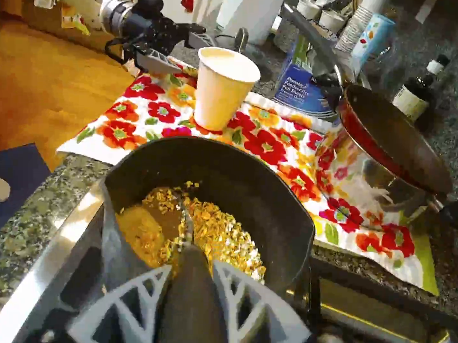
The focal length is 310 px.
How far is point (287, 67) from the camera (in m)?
0.600
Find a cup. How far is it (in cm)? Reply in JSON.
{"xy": [231, 79], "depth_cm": 42.3}
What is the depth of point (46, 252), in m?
0.290
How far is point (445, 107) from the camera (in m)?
0.614
